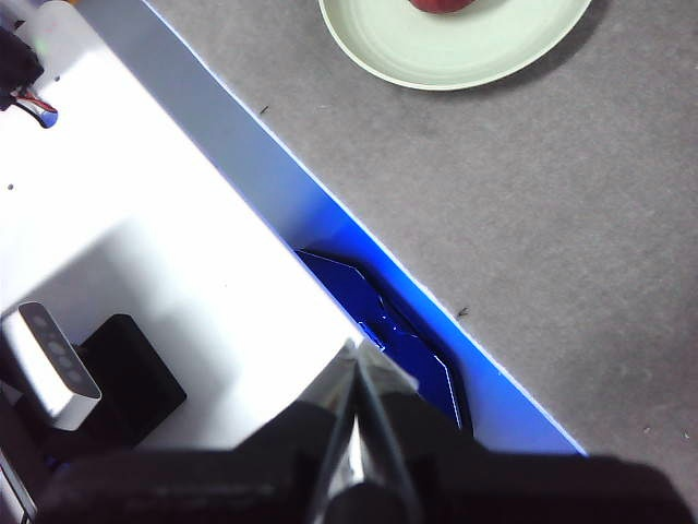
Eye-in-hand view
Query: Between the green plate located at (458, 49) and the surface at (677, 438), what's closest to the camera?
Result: surface at (677, 438)
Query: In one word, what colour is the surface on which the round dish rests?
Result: Grey
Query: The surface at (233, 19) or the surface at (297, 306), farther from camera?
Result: surface at (233, 19)
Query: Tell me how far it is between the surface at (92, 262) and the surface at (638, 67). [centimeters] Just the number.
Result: 42.4
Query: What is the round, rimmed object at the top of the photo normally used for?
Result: Serving or holding food
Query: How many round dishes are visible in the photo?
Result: There is one round dish visible.
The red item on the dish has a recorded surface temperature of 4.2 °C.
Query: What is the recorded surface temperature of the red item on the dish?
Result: 4.2 °C
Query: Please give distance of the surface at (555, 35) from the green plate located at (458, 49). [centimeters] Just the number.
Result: 6.5
